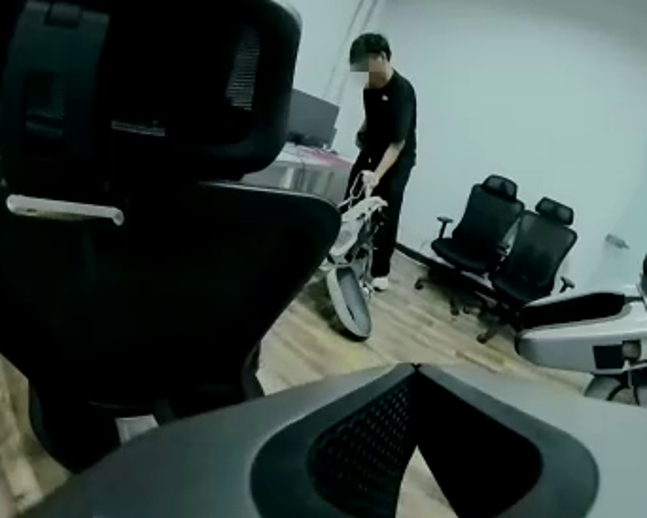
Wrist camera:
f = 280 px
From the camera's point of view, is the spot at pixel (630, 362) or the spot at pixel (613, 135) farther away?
spot at pixel (613, 135)
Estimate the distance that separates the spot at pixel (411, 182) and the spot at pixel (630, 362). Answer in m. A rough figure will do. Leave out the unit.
2.8
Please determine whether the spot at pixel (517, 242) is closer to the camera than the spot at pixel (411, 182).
Yes
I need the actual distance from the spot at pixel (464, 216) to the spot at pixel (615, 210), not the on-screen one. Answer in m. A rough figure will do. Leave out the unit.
1.4
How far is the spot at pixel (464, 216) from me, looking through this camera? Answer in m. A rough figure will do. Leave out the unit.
2.3
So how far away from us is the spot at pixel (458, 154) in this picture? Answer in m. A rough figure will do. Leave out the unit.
2.3
